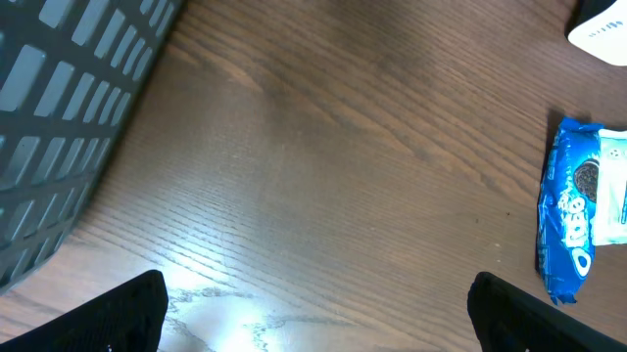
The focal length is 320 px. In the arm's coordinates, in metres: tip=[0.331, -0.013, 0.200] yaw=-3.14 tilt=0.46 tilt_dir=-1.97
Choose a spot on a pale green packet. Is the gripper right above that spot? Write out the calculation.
Pale green packet: pixel (610, 221)
Going straight down, the gripper lands at: (272, 205)
Offset right in the image ≈ 0.365 m
Offset up in the image ≈ -0.019 m
Image right, in the arm's axes = (cos(yaw), sin(yaw)) = (cos(-3.14), sin(-3.14)) = (-1.000, -0.002)
Image up, in the arm's axes = (-sin(yaw), cos(yaw)) = (0.002, -1.000)
Move = offset right · image right + offset up · image up = 0.365 · (-1.000, -0.002) + (-0.019) · (0.002, -1.000) = (-0.365, 0.018) m
Goal = tip + move = (0.331, -0.013) + (-0.365, 0.018) = (-0.034, 0.005) m
Distance to move = √((-0.365)² + 0.018²) = 0.365 m
Lined up (within 0.02 m)? 0.365 ≥ 0.02, so no
